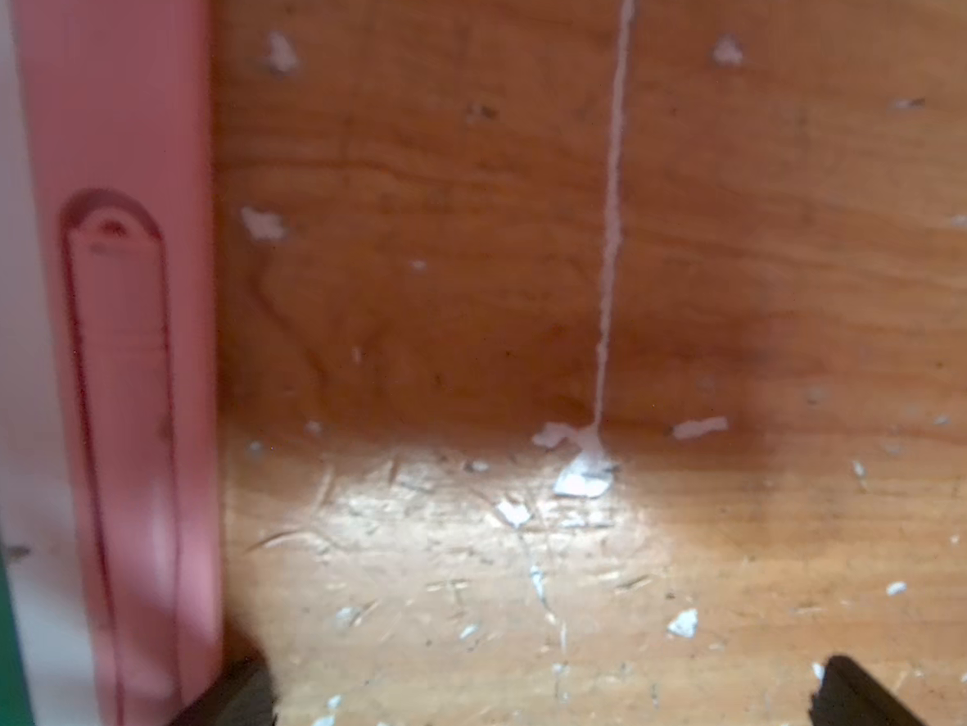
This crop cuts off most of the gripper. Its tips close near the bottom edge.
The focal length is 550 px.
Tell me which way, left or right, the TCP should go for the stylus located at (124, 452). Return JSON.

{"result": "left"}

